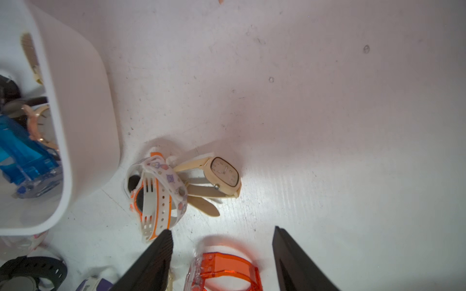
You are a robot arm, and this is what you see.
Query: What is the depth gap between the gripper fingertips and the square-faced cream watch at pixel <224, 172>, along the approach direction only, in centimetres?
Result: roughly 5.5 cm
Query: Right or left: which way to slide the gripper toward the white-and-orange watch at pixel <148, 199>?
Result: left
Query: What left/right and up/down correction puts the orange watch at pixel <221, 264> dead ahead of the jaws, in centimetres?
Result: left 0.6 cm; down 7.9 cm
Query: sideways offset the square-faced cream watch at pixel <224, 172> vs gripper
Measure in centimetres.
Result: left 0.4 cm
Query: The white-and-orange watch at pixel <148, 199>: still ahead of the fingertips after they advance 8 cm in the direction they face? Yes or no?
Result: no
